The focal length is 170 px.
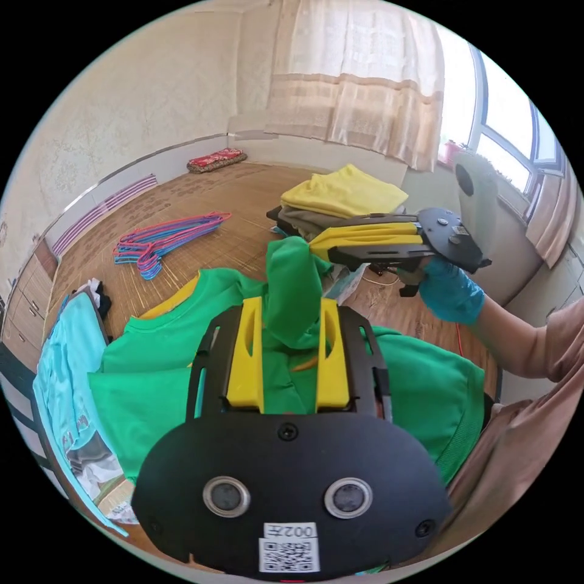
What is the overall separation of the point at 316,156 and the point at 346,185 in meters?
1.144

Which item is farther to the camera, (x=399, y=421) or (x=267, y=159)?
(x=267, y=159)

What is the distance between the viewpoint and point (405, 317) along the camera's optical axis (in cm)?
97.2

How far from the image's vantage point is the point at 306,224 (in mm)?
363

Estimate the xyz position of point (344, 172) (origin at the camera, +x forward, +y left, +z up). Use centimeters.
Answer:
(44.7, -15.5, 39.6)

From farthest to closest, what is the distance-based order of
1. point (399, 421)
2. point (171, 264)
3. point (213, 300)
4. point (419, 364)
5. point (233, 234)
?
point (233, 234), point (171, 264), point (213, 300), point (419, 364), point (399, 421)

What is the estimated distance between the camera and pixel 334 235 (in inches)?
5.75

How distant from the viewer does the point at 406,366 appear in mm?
218

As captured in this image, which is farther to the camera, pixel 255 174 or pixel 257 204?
pixel 255 174

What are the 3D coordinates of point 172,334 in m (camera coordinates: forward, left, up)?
(0.291, 0.249, -0.074)

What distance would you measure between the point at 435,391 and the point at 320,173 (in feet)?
4.480

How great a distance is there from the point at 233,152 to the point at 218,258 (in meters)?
1.742

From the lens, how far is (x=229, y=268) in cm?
40.8

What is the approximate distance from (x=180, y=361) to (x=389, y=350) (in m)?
0.362

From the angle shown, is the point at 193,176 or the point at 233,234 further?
the point at 193,176

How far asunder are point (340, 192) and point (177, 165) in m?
1.918

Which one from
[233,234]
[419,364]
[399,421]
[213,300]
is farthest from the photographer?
[233,234]

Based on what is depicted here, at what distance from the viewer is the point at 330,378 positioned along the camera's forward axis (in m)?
0.069

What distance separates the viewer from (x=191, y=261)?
44.5 cm

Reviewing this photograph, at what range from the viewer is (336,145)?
3.236ft

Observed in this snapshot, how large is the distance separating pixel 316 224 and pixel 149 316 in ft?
1.412

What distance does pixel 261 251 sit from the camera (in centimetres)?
47.6

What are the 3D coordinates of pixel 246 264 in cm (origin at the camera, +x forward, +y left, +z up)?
(44.0, 13.0, 8.8)
